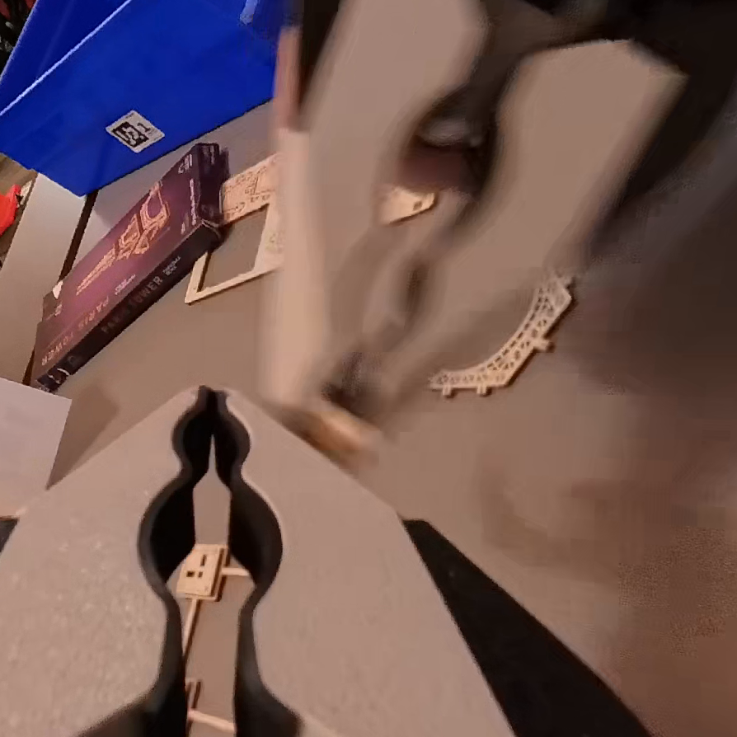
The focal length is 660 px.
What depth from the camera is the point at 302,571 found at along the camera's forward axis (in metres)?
0.09

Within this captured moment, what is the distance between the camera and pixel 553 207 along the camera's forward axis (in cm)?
14.9

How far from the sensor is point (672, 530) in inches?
7.86

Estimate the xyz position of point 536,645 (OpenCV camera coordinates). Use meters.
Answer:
(0.018, 0.033, 0.080)

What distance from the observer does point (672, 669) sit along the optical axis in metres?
0.18

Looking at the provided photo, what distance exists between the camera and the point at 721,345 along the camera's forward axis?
22.0 cm

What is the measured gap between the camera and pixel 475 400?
0.26 metres

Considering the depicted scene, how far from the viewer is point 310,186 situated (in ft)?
0.45

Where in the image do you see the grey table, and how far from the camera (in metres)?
(706, 659), 0.179 metres

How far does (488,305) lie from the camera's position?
0.473ft
